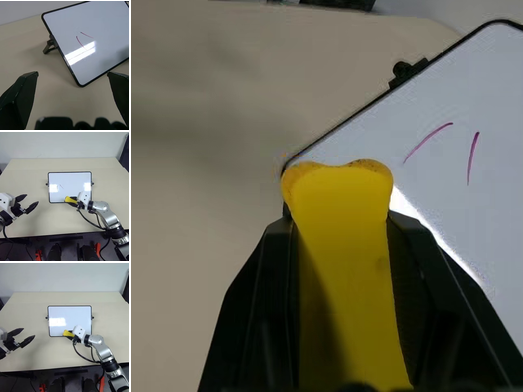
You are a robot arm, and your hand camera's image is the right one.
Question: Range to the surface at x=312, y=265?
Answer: Roughly 8.6 cm.

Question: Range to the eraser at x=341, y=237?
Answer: Roughly 8.9 cm.

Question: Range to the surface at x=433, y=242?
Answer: Roughly 7.8 cm.

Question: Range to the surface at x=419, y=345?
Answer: Roughly 6.9 cm.

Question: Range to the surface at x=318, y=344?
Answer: Roughly 7.8 cm.

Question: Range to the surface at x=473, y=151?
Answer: Roughly 18.9 cm.

